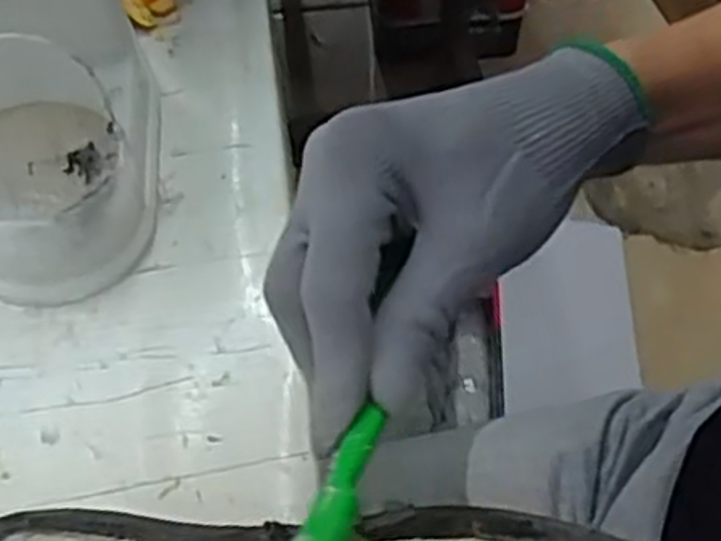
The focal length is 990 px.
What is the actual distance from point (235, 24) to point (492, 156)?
0.33 metres

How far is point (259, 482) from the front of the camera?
16.77 inches

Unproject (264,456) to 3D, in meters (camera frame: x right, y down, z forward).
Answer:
(-0.042, 0.081, 0.432)

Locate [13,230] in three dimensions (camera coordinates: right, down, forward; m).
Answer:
(-0.150, -0.017, 0.431)

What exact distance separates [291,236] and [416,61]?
140.2cm

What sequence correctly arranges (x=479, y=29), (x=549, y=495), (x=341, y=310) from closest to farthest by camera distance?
1. (x=341, y=310)
2. (x=549, y=495)
3. (x=479, y=29)

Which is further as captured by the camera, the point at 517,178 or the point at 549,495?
the point at 549,495

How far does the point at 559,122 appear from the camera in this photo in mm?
296

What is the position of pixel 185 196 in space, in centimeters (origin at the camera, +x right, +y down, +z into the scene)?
(-9.0, -3.8, 51.0)

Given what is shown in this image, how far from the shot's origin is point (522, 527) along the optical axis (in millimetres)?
276

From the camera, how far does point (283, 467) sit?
0.43 meters

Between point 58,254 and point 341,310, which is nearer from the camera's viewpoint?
point 341,310

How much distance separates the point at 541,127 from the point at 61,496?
0.26m

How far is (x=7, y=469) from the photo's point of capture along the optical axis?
42.9cm

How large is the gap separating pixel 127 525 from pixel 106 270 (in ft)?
0.61

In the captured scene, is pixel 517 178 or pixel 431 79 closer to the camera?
pixel 517 178

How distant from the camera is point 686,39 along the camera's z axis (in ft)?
1.13

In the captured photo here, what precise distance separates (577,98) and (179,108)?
292mm

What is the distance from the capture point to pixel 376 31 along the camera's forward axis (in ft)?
5.36

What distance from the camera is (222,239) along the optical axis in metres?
0.49

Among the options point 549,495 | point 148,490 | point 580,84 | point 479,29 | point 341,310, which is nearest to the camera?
point 341,310

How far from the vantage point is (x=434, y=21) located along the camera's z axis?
1.54m

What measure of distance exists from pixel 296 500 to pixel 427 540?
0.525ft
